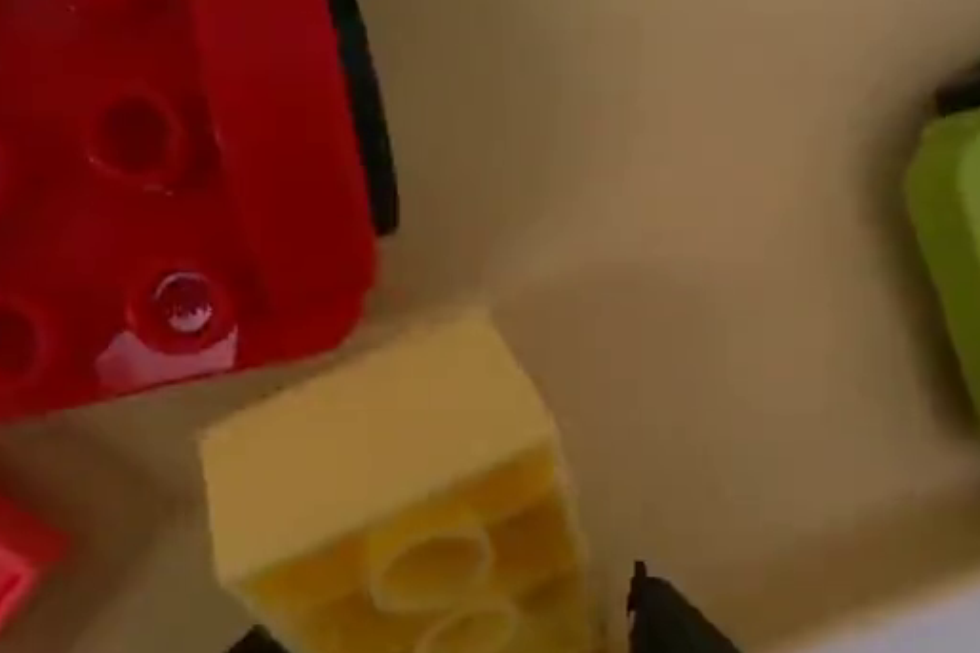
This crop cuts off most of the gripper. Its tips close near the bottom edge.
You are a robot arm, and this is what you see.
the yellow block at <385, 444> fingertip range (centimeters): 3.7
